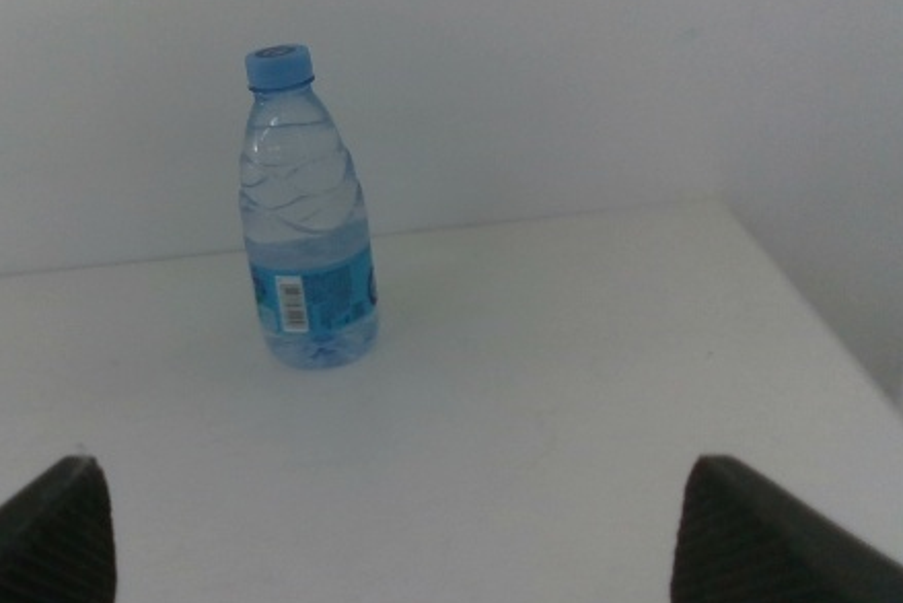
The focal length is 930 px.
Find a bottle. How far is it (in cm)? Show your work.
Location: (301, 194)
Edge pixels: (279, 45), (325, 367)
Size in pixels = √((325 − 279)² + (367 − 45)²) = 325 px
True size ≈ 16.5 cm
Depth = focal length × true size / size in pixels = 930 × 16.5 / 325 = 47.2 cm
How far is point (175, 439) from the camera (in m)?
0.454
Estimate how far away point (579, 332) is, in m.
0.498
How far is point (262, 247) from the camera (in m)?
0.465
